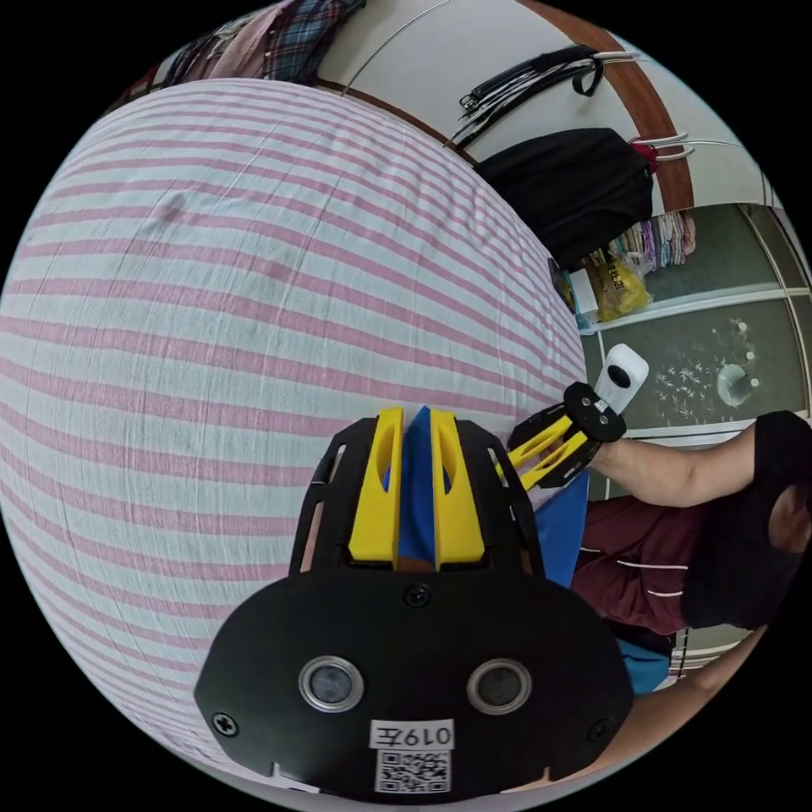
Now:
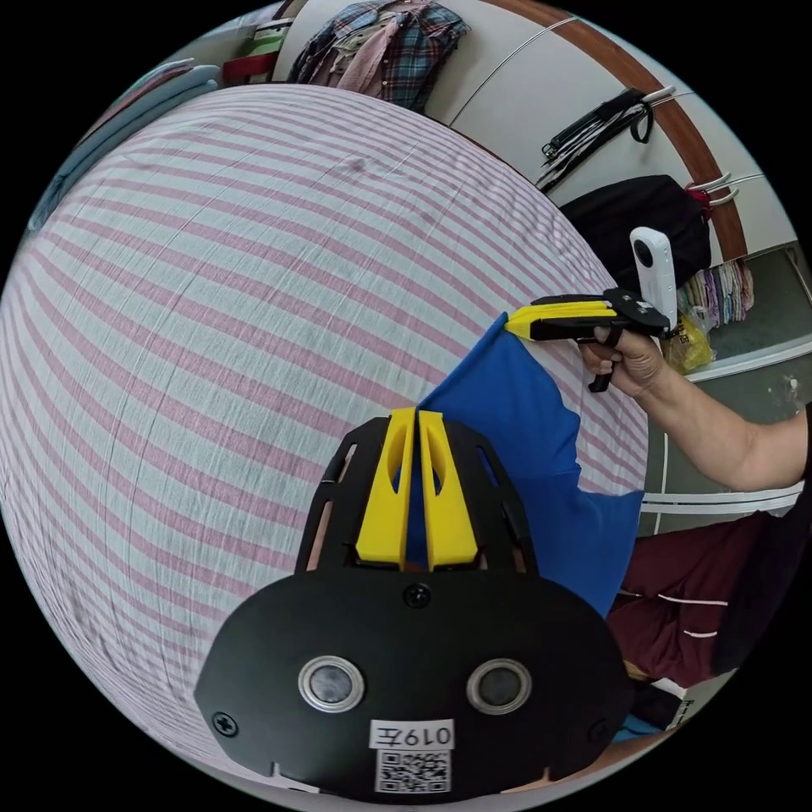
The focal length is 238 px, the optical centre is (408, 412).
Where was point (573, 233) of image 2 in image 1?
[499, 205]
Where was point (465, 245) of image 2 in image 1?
[343, 297]
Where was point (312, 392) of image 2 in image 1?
[225, 592]
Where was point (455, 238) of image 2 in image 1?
[325, 290]
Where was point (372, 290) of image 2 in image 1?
[224, 455]
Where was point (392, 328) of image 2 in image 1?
[267, 496]
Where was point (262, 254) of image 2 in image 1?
[96, 453]
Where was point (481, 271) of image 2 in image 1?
[371, 335]
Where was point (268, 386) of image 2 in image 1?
[189, 600]
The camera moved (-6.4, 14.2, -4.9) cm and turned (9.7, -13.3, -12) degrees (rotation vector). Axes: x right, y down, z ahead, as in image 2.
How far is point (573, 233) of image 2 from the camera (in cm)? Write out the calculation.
Same point in image 1: (499, 205)
Lens distortion: too large to triangulate
Depth by eye ≈ 40.4 cm
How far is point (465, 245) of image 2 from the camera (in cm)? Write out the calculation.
Same point in image 1: (343, 297)
Lens distortion: too large to triangulate
Depth by eye ≈ 25.5 cm
